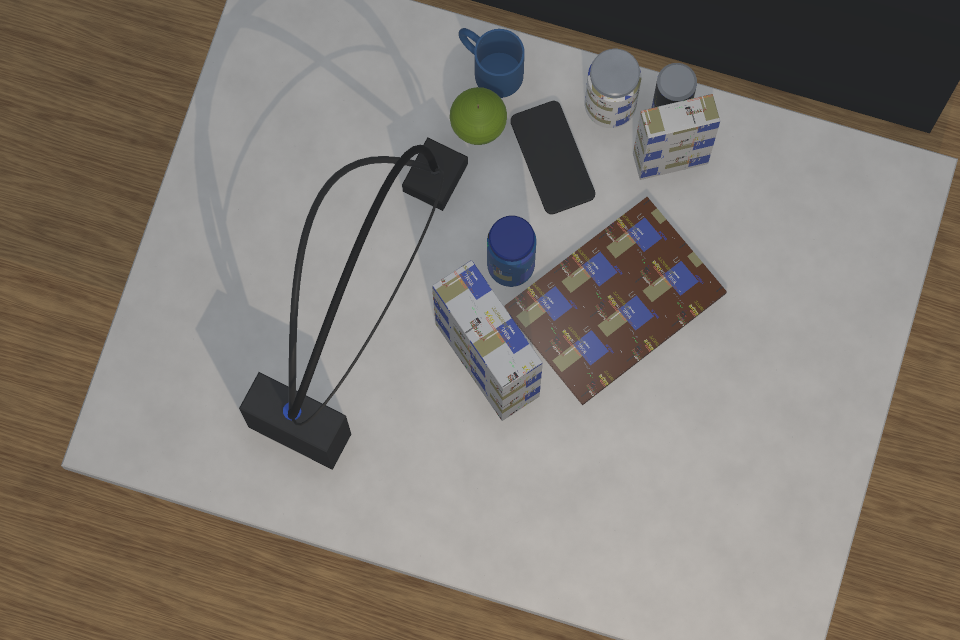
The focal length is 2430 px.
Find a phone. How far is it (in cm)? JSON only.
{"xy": [552, 157], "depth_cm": 331.5}
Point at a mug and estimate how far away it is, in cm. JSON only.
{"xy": [496, 60], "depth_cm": 335.3}
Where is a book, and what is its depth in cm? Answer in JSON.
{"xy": [615, 300], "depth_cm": 326.3}
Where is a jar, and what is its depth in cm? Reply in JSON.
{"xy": [511, 251], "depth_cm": 314.9}
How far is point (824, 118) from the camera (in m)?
4.035
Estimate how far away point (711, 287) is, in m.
3.267
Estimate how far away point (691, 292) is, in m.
3.266
